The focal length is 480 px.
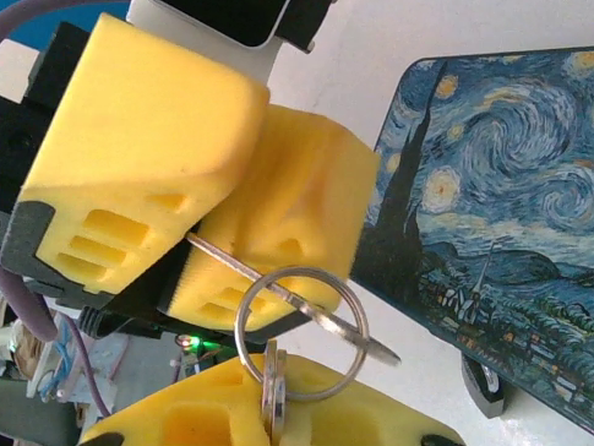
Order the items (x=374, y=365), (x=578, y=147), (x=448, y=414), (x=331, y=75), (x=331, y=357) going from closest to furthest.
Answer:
(x=578, y=147)
(x=448, y=414)
(x=374, y=365)
(x=331, y=357)
(x=331, y=75)

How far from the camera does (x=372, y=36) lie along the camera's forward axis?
0.451 metres

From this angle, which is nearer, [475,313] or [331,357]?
[475,313]

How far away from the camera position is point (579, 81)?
0.187m

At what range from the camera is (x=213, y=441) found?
0.072 metres

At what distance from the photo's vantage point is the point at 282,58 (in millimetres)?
613

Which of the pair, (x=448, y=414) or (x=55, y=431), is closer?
(x=448, y=414)

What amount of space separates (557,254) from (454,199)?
5.5cm

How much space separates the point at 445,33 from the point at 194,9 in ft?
0.944

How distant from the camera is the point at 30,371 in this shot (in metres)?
0.955

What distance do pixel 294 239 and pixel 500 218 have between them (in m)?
0.151

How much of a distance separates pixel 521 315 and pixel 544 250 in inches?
1.01

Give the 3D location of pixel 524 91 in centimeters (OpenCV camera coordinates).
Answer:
(9.6, -5.6, 20.6)

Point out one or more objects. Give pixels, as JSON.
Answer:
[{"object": "key ring", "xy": [241, 313]}]

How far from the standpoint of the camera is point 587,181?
0.176 m

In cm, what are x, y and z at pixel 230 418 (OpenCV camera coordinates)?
(-1.0, 2.9, 7.1)

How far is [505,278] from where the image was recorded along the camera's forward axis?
7.62 inches

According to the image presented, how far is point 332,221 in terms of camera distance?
0.076 m
